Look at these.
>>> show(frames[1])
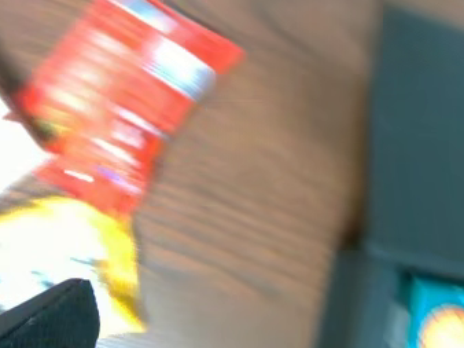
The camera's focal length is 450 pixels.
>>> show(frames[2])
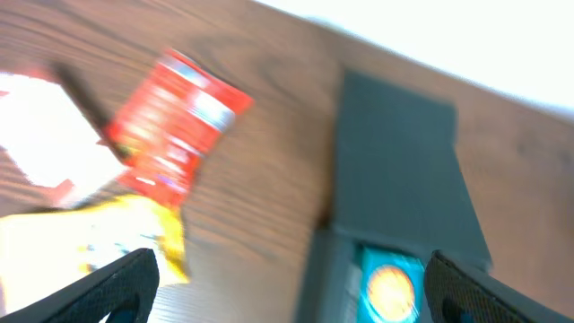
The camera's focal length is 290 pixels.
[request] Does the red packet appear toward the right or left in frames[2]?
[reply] left
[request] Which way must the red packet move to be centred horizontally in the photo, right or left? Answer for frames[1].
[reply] right
